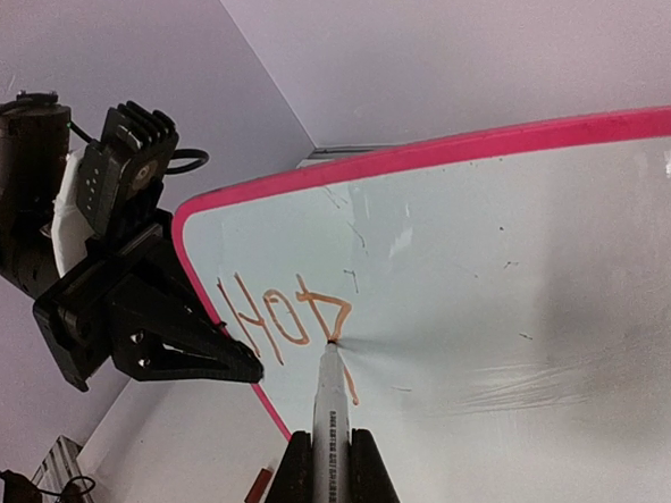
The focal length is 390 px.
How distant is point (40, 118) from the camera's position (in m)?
0.161

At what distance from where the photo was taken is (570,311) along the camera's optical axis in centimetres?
9.6

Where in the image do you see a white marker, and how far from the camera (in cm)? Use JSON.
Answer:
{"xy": [330, 417], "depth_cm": 9.7}

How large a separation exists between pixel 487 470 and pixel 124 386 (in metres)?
0.635

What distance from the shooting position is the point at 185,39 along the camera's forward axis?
57.8 cm

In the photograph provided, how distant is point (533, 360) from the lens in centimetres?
11.0

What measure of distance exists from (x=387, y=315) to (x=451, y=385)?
37 millimetres

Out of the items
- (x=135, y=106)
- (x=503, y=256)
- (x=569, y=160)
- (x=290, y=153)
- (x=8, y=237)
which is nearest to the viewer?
(x=569, y=160)

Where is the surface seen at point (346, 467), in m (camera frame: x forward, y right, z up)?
(0.080, 0.003, -0.049)

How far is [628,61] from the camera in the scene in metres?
0.331

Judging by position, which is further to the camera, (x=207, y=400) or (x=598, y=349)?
(x=207, y=400)

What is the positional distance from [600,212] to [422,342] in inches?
2.74

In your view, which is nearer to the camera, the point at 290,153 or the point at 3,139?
the point at 3,139

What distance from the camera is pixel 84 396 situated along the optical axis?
536mm

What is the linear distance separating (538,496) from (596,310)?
12.0cm

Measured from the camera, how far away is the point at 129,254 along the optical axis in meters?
0.178

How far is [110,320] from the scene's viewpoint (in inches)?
6.44

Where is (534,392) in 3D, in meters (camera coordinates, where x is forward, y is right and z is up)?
(0.116, 0.068, -0.048)
